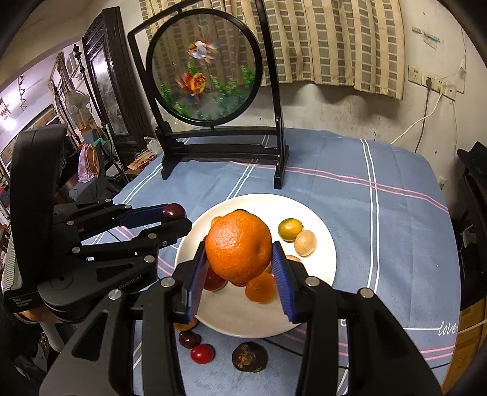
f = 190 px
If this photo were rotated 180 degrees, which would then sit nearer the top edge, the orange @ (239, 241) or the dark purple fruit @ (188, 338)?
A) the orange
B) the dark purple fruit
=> B) the dark purple fruit
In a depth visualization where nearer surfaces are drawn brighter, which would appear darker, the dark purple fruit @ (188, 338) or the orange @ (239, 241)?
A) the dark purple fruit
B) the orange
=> A) the dark purple fruit
